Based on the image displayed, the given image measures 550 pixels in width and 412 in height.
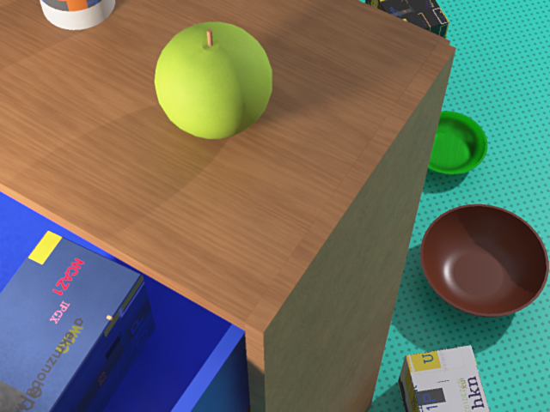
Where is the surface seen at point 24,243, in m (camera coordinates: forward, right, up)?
(0.632, -0.166, -0.025)

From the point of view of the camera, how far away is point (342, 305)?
0.59 m

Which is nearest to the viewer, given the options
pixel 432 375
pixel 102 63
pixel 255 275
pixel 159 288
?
pixel 255 275

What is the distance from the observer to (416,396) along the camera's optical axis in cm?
96.0

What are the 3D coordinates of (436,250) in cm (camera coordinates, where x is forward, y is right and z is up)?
(111.4, 18.8, -5.2)

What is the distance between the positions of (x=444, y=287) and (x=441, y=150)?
0.20m

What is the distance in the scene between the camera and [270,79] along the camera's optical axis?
0.48 meters

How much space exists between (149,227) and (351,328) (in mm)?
235

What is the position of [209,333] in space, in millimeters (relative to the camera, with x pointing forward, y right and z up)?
(597, -41, -80)

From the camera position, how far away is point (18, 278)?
1.758 ft

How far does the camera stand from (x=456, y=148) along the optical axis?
3.958ft

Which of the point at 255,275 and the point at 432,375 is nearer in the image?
the point at 255,275

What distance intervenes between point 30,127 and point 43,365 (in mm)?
127

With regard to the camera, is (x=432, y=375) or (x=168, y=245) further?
(x=432, y=375)

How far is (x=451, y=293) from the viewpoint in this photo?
1094 millimetres

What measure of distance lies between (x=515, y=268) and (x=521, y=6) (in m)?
0.43

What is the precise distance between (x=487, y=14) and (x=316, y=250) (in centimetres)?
95.3

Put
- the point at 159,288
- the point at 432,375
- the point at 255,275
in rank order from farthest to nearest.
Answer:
the point at 432,375 > the point at 159,288 > the point at 255,275

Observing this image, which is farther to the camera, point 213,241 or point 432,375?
point 432,375

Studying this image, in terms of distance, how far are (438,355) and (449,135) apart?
34.3 centimetres

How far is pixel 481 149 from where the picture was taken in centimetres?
118.9

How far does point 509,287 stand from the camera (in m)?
1.10

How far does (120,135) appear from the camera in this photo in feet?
1.66
